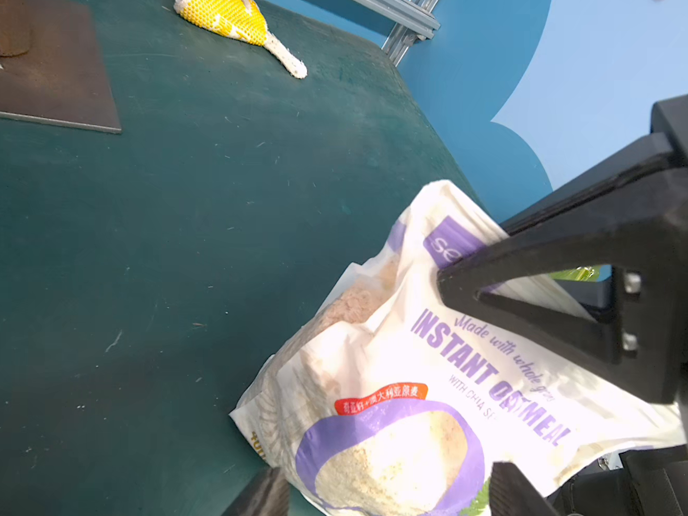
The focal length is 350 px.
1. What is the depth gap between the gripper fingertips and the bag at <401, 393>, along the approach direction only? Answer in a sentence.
Depth-wise, along the approach, the bag at <401, 393> lies in front of the fingers by 43 mm.
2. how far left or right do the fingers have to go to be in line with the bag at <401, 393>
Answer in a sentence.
The lateral move that lines the hand up with the bag at <401, 393> is 5 mm right.
